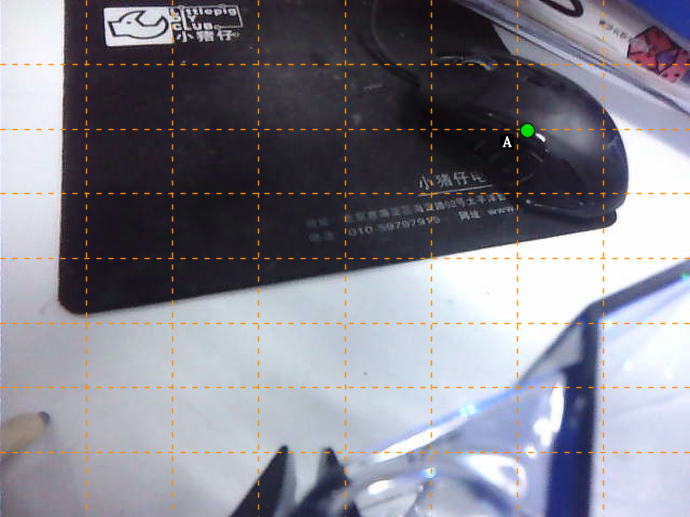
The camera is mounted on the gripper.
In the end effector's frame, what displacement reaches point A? Right: 8.6 cm; up: 2.3 cm; forward: 16.0 cm
